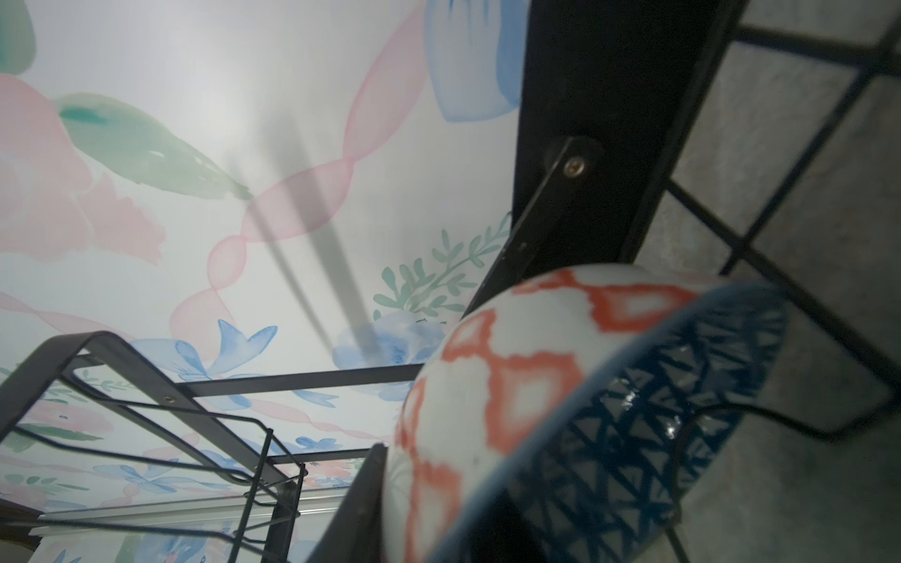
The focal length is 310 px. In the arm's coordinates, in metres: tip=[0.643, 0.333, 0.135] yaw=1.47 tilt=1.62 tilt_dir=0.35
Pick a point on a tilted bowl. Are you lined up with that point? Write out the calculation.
Tilted bowl: at (512, 390)
Going straight down, the gripper lands at: (817, 450)
Error right in the image: about -0.046 m
Error up in the image: about -0.004 m
Image right, in the arm's axes = (cos(yaw), sin(yaw)) = (cos(1.47), sin(1.47)) = (0.101, 0.995)
Image up, in the arm's axes = (-sin(yaw), cos(yaw)) = (-0.995, 0.101)
Move = error right * image right + error up * image up = -0.046 * (0.101, 0.995) + (-0.004) * (-0.995, 0.101) = (-0.001, -0.046) m
Target = tip + move = (0.643, 0.333) + (-0.001, -0.046) = (0.642, 0.287) m
Length of the move = sqrt((-0.001)^2 + (-0.046)^2) = 0.046 m
Lined up (within 0.02 m)? 0.046 >= 0.02, so no
